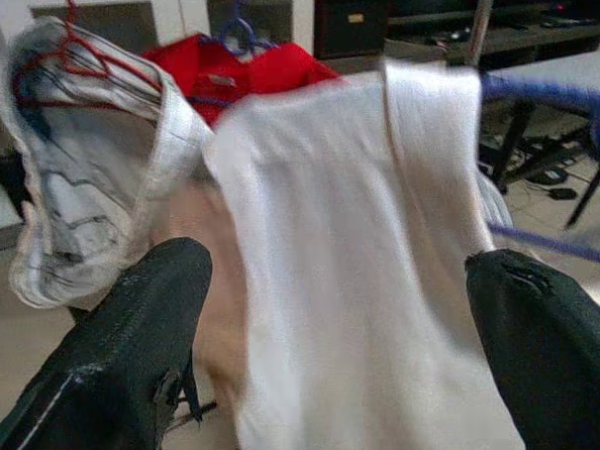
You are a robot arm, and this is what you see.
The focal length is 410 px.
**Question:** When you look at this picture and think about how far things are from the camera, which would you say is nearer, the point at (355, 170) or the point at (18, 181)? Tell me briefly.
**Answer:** The point at (355, 170) is closest.

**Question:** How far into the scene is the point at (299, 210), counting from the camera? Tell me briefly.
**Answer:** Its depth is about 21.6 cm.

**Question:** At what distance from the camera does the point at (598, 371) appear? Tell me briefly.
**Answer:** The depth is 6.0 cm.

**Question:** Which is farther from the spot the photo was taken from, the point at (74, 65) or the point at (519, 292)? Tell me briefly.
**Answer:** the point at (74, 65)

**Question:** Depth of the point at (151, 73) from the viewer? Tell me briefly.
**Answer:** 36.1 cm.

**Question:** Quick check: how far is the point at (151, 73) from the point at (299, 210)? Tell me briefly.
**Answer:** roughly 23.2 cm

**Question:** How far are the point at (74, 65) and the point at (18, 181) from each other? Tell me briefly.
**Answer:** Somewhere around 12.8 cm.

